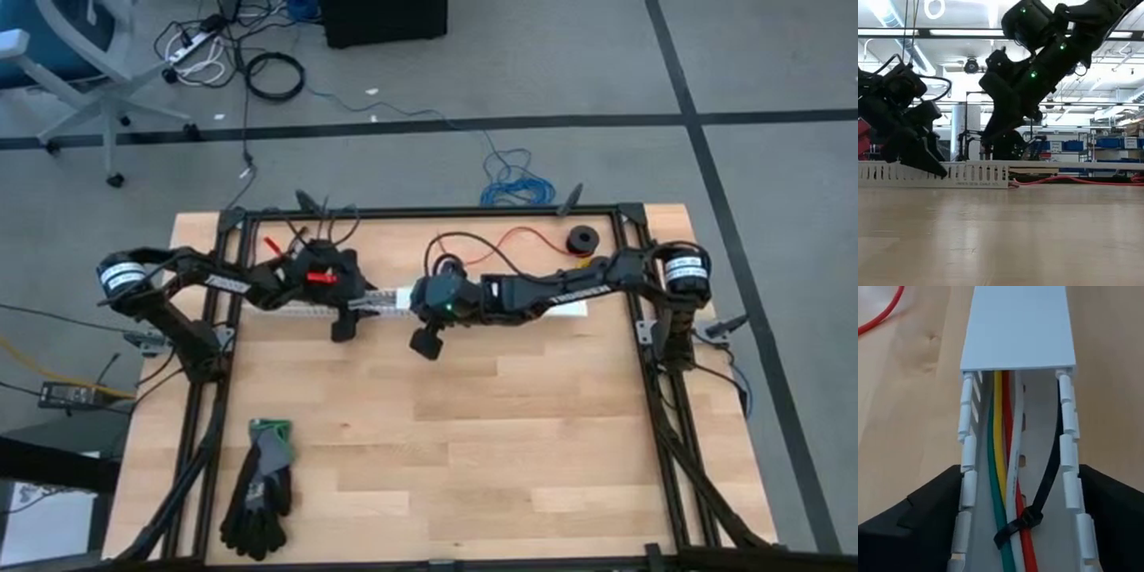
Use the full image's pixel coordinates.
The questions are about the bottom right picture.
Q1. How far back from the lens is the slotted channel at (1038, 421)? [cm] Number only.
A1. 15.0

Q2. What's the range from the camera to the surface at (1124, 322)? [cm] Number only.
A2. 19.0

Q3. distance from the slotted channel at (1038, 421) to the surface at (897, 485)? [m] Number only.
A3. 0.088

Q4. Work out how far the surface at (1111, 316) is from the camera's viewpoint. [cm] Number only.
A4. 19.5

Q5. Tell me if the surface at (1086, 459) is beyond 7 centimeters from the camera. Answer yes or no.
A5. Yes

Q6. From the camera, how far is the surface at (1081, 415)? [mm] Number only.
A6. 153

